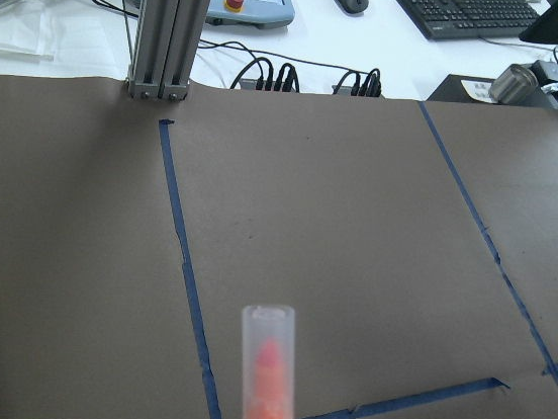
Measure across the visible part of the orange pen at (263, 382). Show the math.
Actual size ≈ 1.5 cm
Opposite edges: (243, 382), (293, 382)
Size in the image = 293 - 243 = 50 px
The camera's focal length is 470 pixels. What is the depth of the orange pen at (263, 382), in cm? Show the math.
Distance from the camera = focal length × actual size / size in the image = 470 × 1.5 / 50 = 14.1 cm
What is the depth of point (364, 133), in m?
0.64
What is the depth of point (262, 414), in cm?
14.0
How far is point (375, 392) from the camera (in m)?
0.45
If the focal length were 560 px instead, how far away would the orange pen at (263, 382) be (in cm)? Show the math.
Distance from the camera = focal length × actual size / size in the image = 560 × 1.5 / 50 = 16.8 cm
